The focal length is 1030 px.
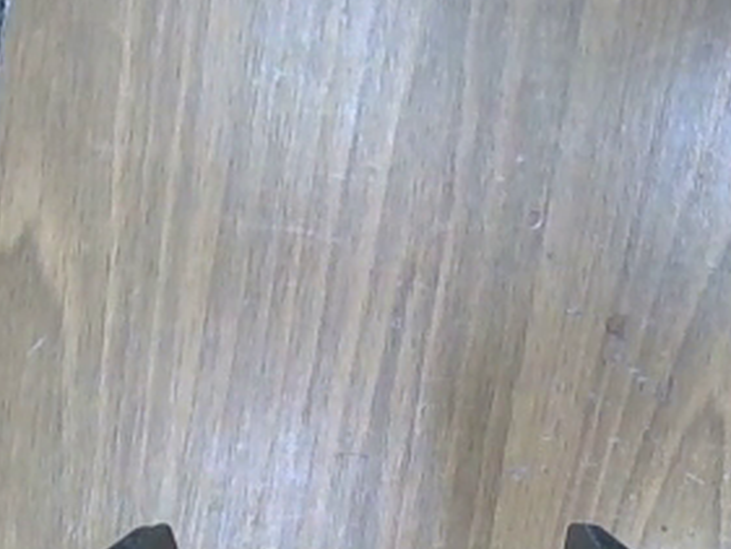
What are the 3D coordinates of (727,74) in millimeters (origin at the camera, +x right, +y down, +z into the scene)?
(80, -44, 230)

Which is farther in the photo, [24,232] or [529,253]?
[24,232]

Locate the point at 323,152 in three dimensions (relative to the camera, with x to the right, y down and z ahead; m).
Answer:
(-0.010, -0.028, 0.247)

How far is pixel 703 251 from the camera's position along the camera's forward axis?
0.229 meters

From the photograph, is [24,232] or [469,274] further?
[24,232]

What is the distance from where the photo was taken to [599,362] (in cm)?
23.3

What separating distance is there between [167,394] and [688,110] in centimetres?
13.9

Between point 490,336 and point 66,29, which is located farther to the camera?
point 66,29

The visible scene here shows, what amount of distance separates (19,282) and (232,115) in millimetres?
68

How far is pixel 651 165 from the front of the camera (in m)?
0.232

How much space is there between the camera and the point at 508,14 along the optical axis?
240 mm

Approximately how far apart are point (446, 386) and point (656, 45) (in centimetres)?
9.0

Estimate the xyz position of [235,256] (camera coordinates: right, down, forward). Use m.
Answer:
(-0.031, -0.004, 0.250)

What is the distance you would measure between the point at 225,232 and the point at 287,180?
0.064 ft

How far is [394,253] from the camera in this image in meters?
0.243

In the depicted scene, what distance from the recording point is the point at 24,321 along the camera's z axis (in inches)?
10.24

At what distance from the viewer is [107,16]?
258mm

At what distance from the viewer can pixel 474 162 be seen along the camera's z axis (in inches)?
9.44

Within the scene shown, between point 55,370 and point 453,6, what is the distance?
13.0 centimetres

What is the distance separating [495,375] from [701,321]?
4.8cm

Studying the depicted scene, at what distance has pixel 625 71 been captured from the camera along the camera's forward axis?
0.768 ft
